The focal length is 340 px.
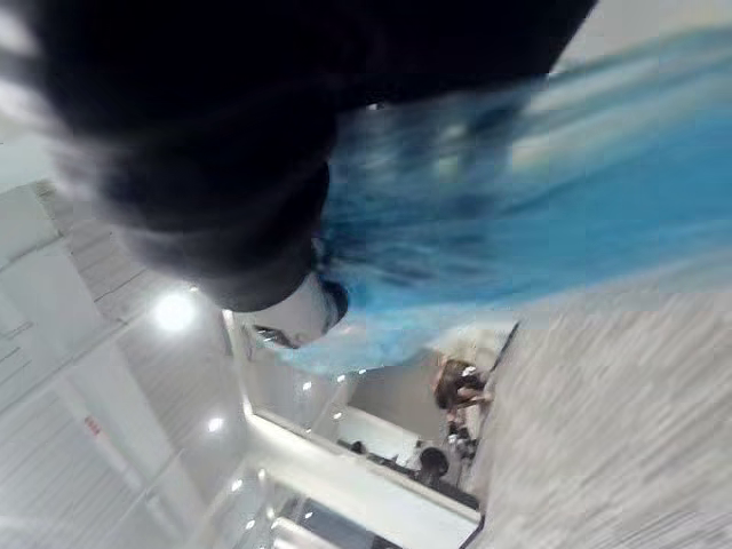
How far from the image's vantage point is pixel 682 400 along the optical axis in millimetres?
1220

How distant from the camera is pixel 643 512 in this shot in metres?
1.205

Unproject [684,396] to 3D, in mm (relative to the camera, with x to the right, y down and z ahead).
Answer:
(1163, 387, 1214)

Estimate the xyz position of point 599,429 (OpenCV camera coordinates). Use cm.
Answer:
(120.2, 70.3, 170.7)

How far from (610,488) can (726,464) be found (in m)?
0.613

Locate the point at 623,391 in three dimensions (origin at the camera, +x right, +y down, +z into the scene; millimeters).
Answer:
(1249, 489, 1614)

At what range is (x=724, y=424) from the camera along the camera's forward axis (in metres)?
1.004

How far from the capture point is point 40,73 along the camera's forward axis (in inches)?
4.40

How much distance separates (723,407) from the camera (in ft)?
3.388

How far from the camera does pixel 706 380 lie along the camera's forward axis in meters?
1.138

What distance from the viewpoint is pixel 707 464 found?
3.323 ft

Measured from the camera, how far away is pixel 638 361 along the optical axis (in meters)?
1.581

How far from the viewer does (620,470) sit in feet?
4.695

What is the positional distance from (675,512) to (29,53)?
165.7 cm

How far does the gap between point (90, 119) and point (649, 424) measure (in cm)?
185.5
